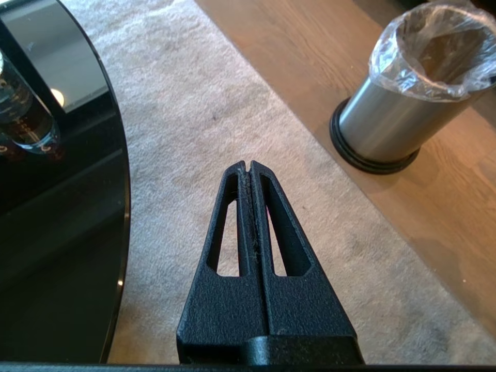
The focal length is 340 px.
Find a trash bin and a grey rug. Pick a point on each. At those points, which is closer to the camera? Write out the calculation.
Trash bin: pixel (444, 56), depth ≈ 67.4 cm
Grey rug: pixel (208, 119), depth ≈ 88.2 cm
Comparison: 67.4 < 88.2
Answer: trash bin
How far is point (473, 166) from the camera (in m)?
0.856
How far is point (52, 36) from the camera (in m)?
0.400
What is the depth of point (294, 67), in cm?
96.4
